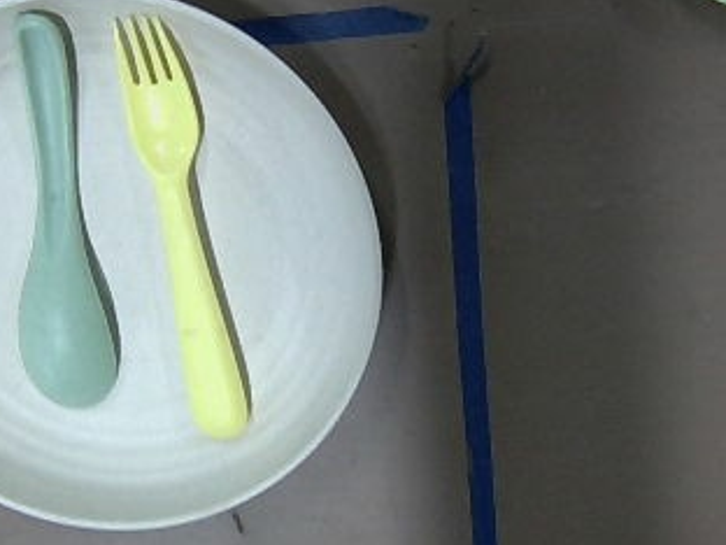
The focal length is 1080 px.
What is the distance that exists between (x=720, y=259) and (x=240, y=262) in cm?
17.1

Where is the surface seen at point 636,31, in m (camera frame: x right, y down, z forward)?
(0.091, -0.080, 0.362)

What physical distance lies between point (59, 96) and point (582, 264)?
18.7cm

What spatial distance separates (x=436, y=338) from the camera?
0.388 meters

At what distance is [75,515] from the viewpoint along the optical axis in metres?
0.392

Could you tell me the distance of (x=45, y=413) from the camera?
1.271ft

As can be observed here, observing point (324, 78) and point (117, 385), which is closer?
point (324, 78)

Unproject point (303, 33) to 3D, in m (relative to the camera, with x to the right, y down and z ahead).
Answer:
(-0.020, -0.079, 0.358)

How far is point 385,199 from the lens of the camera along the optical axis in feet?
1.226

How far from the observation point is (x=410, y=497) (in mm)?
405

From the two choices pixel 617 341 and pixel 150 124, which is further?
pixel 617 341

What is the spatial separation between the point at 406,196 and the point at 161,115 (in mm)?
87

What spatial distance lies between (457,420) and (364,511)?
51 mm

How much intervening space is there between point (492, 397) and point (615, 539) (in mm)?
79

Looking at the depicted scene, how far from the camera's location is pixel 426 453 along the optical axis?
40.1 centimetres

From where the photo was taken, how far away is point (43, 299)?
37.4 cm

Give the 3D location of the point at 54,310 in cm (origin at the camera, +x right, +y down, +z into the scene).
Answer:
(-10.7, 1.3, 37.6)

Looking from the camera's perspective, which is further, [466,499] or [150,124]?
[466,499]

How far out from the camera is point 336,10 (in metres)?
0.356

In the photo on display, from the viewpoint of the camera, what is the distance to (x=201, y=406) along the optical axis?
38.2 cm

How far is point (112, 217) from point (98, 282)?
0.081ft
